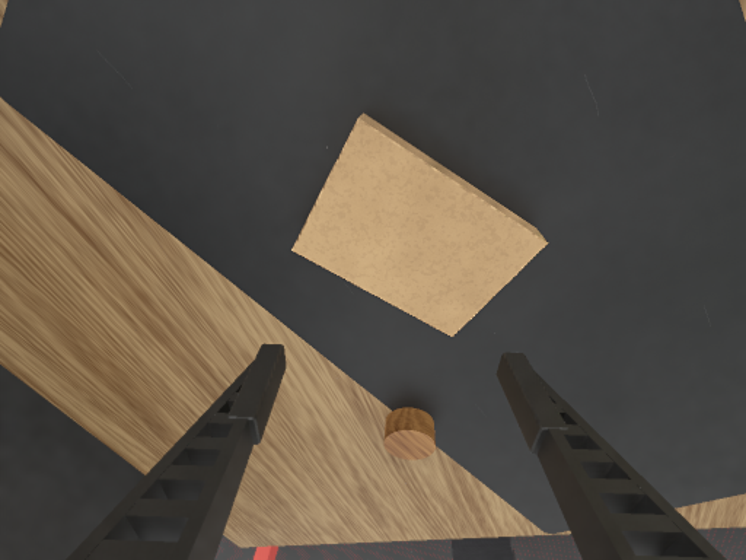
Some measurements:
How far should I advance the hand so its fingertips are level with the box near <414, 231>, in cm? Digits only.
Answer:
6.7
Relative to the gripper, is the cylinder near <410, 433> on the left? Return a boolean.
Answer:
False
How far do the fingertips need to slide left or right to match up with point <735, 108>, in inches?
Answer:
right by 6.2
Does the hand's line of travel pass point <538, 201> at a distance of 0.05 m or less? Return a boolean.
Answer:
False
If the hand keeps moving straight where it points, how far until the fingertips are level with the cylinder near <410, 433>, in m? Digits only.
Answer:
0.079
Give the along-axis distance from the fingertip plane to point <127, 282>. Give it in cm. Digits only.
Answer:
11.1
